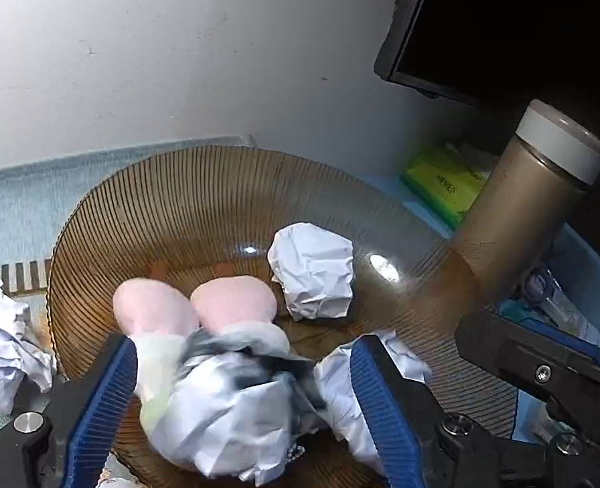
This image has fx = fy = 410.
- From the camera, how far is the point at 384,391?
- About 9.4 centimeters.
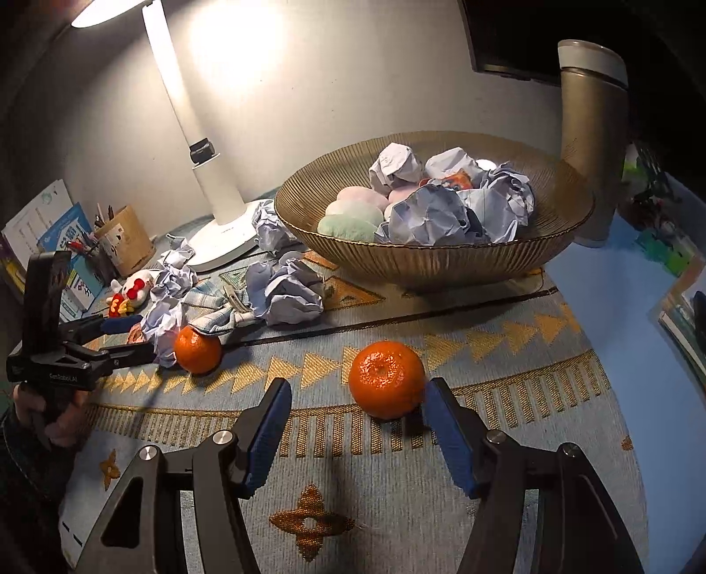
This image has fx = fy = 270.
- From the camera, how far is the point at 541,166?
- About 19.8 centimeters.
